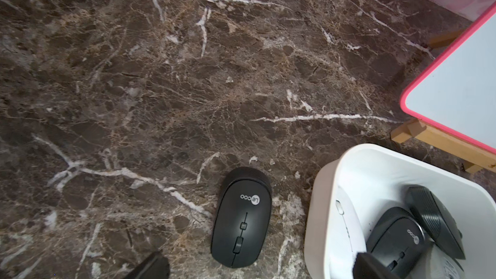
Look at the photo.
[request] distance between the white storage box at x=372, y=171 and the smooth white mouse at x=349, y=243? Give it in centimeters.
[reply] ~10.2 cm
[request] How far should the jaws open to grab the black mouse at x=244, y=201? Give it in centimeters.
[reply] ~5.5 cm
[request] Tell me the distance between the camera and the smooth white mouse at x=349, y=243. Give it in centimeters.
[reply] ~21.9 cm
